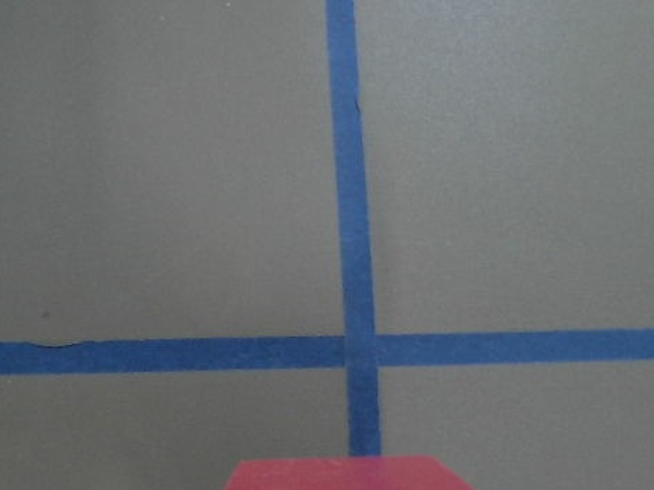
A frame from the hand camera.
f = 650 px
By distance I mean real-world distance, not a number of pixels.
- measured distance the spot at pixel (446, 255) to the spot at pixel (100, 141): 121 mm
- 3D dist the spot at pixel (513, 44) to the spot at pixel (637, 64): 44 mm
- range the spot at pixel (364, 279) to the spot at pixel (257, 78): 78 mm
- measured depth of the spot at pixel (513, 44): 231 mm
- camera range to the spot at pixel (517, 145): 225 mm
